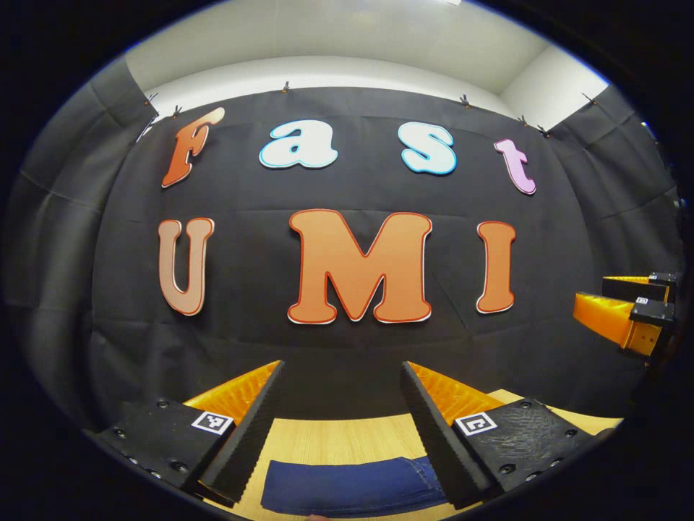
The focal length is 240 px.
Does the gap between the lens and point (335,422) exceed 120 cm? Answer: Nope
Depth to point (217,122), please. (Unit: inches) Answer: The camera is 25.1 in from point (217,122).
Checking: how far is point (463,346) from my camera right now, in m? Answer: Roughly 0.547 m from the viewpoint.
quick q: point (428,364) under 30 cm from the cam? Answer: Nope
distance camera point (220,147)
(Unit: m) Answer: It's roughly 0.625 m from the lens.
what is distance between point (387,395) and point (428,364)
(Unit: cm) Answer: Around 16.1 cm.
